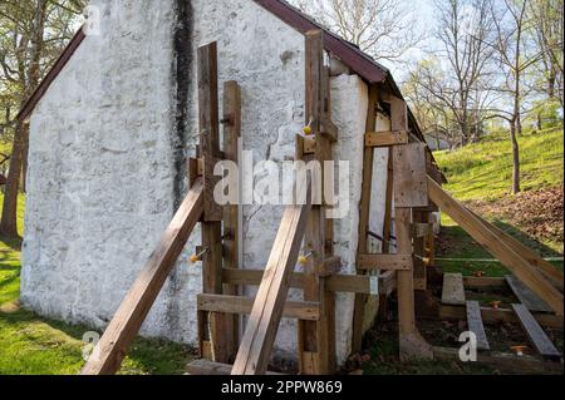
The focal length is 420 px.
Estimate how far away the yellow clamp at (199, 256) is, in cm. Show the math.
Edges: (189, 260), (207, 250)
Physical span ≈ 18.0 cm
Span in pixels = sqrt((207 - 189)^2 + (260 - 250)^2) = 21 px
Distance from the camera = focal length * physical span / span in pixels = 420 * 18.0 / 21 = 360.0 cm
